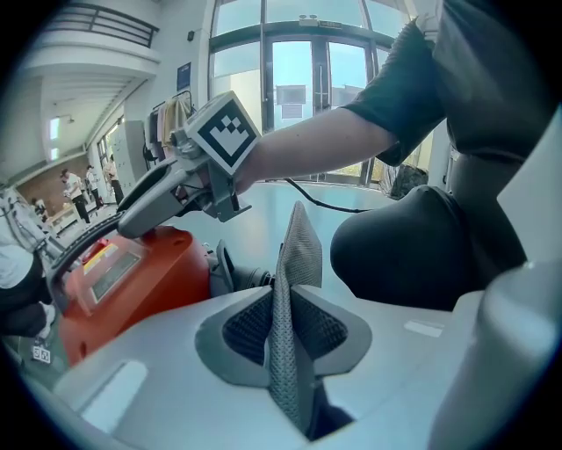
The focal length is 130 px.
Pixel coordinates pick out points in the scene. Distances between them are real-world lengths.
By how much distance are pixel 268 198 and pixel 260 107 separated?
145.5cm

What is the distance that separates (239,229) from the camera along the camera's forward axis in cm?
102.6

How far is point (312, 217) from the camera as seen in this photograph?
1.166m

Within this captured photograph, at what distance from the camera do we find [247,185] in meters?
0.216

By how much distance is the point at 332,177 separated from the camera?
200.8cm

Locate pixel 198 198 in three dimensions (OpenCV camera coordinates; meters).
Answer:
(-0.112, -0.033, 0.163)

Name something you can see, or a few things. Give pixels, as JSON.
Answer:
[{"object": "inlet", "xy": [242, 278]}, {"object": "bag", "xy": [297, 263]}]

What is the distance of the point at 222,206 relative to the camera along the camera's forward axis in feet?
0.629

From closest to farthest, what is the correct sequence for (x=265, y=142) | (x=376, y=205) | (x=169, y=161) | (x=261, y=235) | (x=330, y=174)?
1. (x=169, y=161)
2. (x=265, y=142)
3. (x=261, y=235)
4. (x=376, y=205)
5. (x=330, y=174)

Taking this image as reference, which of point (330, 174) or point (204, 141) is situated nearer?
point (204, 141)

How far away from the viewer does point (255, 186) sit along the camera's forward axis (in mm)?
1963

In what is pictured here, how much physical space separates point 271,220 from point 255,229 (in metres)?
0.189

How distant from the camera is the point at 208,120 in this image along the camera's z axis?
10.1 centimetres

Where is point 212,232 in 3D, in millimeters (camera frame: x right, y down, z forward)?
(-545, 85, 995)

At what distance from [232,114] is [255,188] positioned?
1852 millimetres

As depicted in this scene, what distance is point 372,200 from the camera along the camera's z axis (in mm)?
1487

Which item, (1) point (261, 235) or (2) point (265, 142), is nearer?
(2) point (265, 142)

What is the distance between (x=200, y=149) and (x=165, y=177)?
0.052 metres
